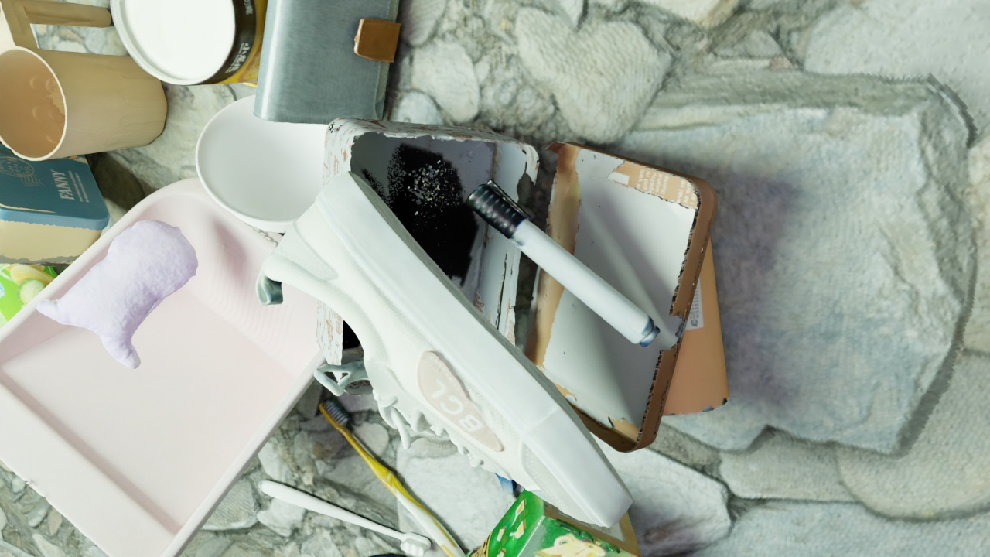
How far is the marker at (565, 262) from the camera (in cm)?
39.5
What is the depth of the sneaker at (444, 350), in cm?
38.6
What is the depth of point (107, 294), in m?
0.514
